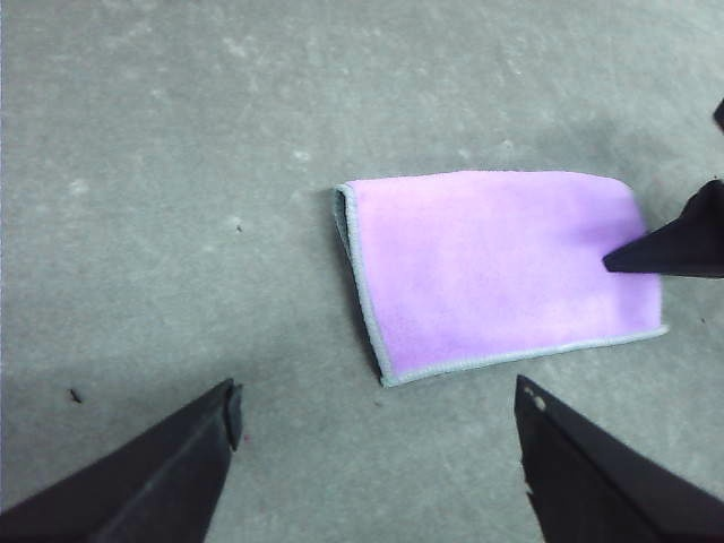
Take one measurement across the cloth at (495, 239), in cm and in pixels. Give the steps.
Real span ≈ 13.1 cm
Opposite edges: (483, 171), (517, 358)
Span in pixels = sqrt((517 - 483)^2 + (358 - 171)^2) = 190 px
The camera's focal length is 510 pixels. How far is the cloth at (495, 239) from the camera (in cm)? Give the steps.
Depth = focal length * real span / span in pixels = 510 * 13.1 / 190 = 35.2 cm
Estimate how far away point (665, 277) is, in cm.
40.7
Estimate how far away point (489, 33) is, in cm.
47.2
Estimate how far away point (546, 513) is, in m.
0.11
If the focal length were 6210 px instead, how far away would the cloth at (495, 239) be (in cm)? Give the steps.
Depth = focal length * real span / span in pixels = 6210 * 13.1 / 190 = 428.2 cm
